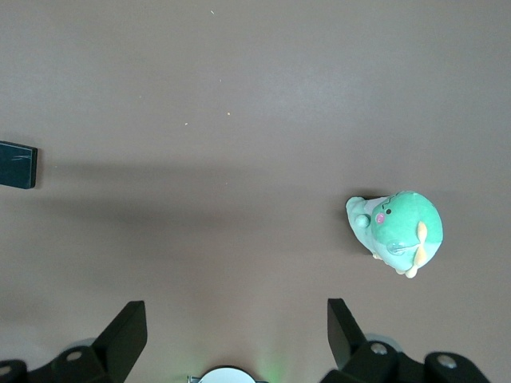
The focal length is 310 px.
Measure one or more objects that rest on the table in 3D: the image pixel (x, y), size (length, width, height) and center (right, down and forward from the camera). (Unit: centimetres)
- green plush toy: [403, 230]; [11.8, 9.2, 18.4]; [22.6, 4.7, 53.0] cm

